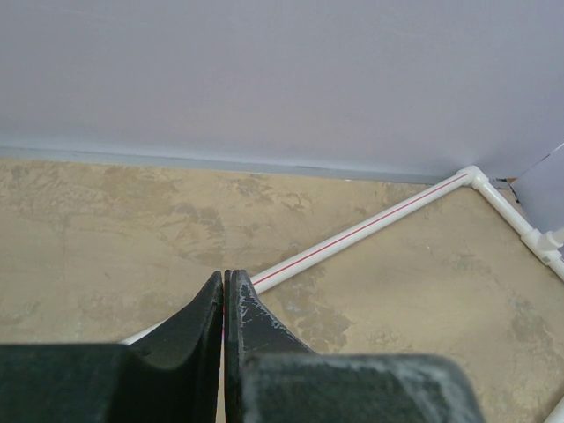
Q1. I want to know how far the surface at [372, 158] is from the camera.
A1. ~73.6 cm.

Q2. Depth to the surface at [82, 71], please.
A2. ~46.3 cm.

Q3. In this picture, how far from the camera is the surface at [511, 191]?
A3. ~90.2 cm.

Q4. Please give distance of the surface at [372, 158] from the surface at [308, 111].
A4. ~19.6 cm.

